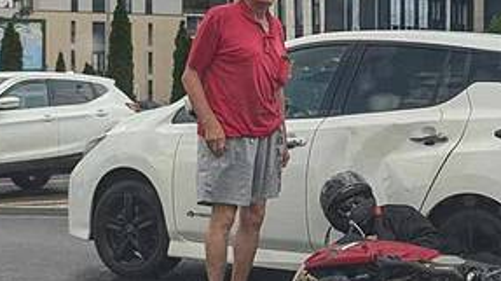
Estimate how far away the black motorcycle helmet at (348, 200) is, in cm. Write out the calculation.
Opposite edges: (348, 171), (348, 235)
Actual span ≈ 32.6 cm
Span in pixels = 235 - 171 = 64 px
Focal length ≈ 1340 px
Depth = focal length * actual span / span in pixels = 1340 * 32.6 / 64 = 682.6 cm
